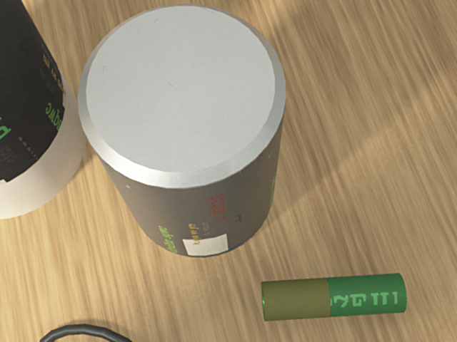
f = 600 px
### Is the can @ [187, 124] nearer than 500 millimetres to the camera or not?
Yep

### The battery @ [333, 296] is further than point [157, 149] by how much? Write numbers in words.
Seventy-one millimetres

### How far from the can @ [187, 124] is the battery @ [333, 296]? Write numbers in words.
One hundred seventeen millimetres

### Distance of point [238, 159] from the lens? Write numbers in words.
Two hundred two millimetres

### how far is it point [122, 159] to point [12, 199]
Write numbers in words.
One hundred fifteen millimetres

